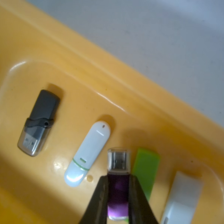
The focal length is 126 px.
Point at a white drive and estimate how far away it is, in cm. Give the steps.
Pixel: (88, 153)
Edge pixels: (68, 185), (106, 122)
Span in the image = √((106 - 68)² + (185 - 122)²) = 74 px
True span ≈ 6.0 cm
Depth = focal length · true span / span in the image = 126 · 6.0 / 74 = 10.2 cm
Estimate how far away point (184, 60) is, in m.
0.098
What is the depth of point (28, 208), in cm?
12.4
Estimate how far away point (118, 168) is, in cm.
8.9
